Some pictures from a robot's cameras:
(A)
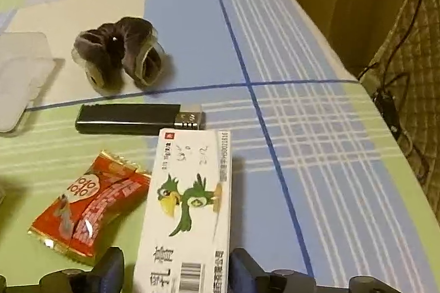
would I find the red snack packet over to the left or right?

Left

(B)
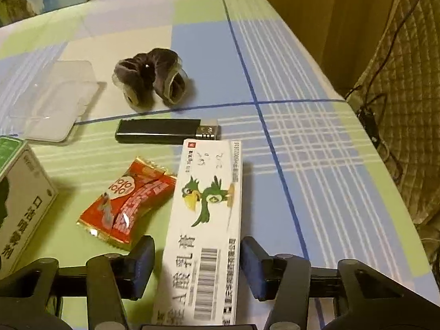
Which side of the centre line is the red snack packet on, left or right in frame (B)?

Left

